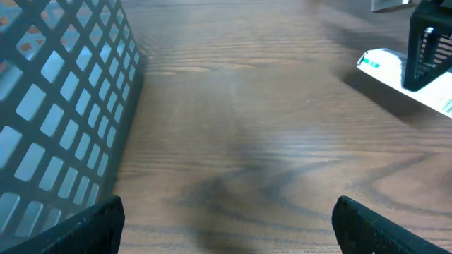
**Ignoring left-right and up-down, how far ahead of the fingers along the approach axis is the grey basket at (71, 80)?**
13.1 cm.

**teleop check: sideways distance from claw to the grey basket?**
Left: 14.1 cm.

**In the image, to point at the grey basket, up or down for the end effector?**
Up.

